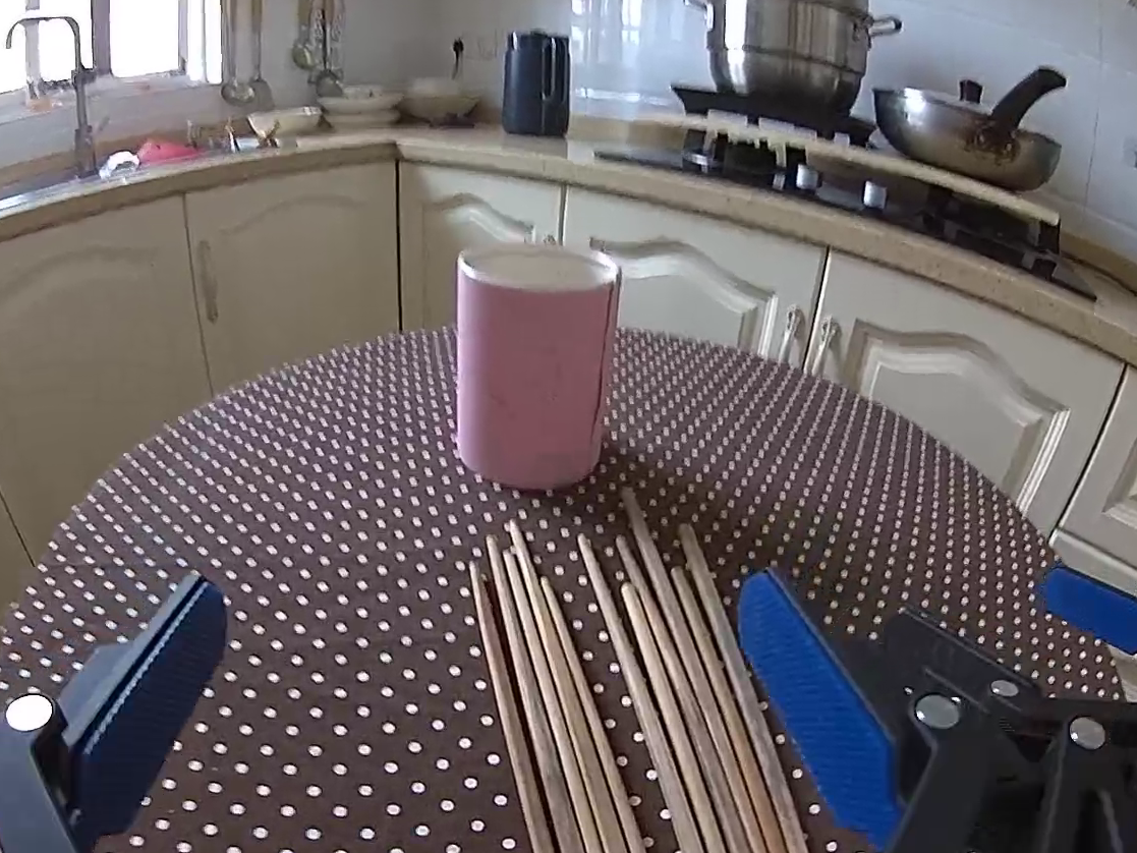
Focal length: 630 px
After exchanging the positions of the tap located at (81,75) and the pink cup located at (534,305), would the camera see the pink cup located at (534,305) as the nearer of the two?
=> no
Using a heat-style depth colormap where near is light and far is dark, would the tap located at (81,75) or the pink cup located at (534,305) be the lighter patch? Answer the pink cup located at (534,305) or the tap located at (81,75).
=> the pink cup
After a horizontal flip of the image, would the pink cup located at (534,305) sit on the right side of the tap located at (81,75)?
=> no
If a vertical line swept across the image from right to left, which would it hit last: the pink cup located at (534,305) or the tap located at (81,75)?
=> the tap
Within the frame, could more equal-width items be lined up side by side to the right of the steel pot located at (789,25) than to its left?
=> no
